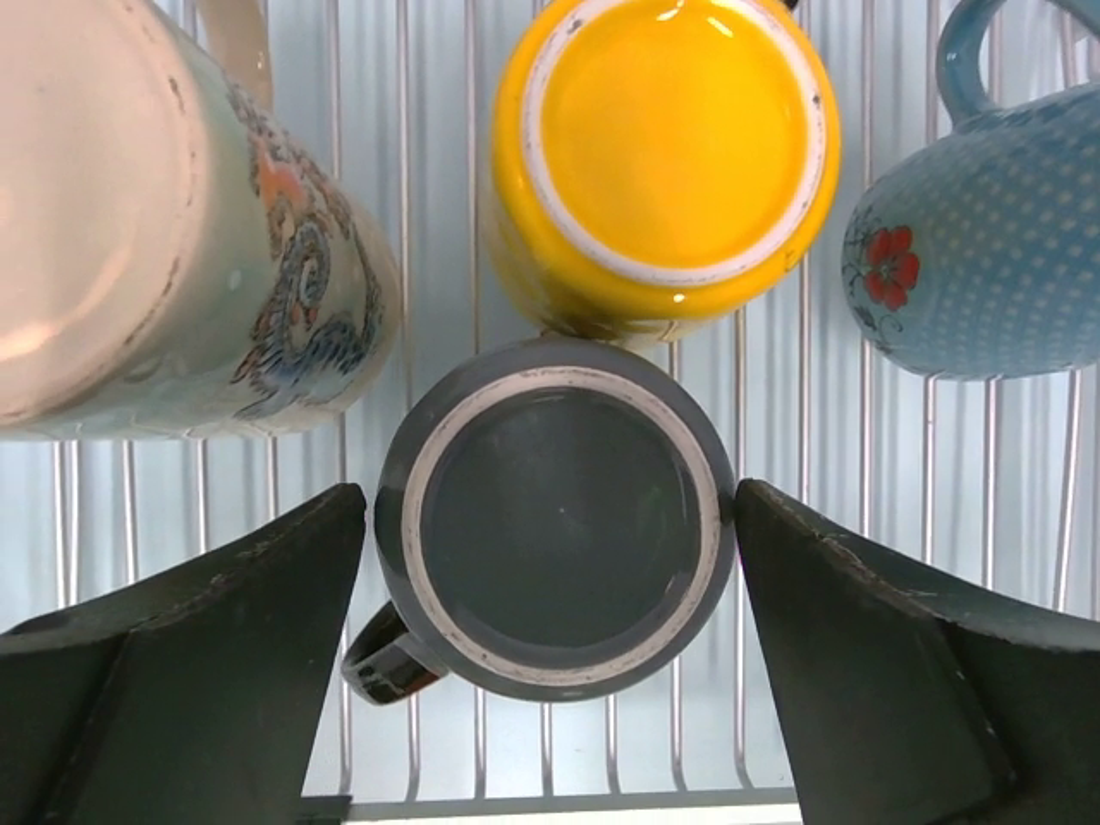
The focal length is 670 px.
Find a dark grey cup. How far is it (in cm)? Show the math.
Location: (557, 516)
Edge pixels: (538, 339), (538, 702)
Apparent size = 702 - 339 = 363 px
True size: about 8.0 cm
Distance from the camera = focal length * true size / apparent size = 670 * 8.0 / 363 = 14.8 cm
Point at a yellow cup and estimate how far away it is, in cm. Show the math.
Location: (662, 155)
Edge pixels: (492, 171), (837, 171)
Apparent size = 837 - 492 = 345 px
True size: about 7.9 cm
Distance from the camera = focal length * true size / apparent size = 670 * 7.9 / 345 = 15.3 cm
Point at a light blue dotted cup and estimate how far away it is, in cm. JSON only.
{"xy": [982, 260], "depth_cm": 17.5}
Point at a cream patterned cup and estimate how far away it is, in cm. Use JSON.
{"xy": [155, 222], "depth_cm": 9.3}
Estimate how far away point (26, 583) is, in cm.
26.7
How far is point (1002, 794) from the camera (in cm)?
6.6
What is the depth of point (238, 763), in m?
0.091
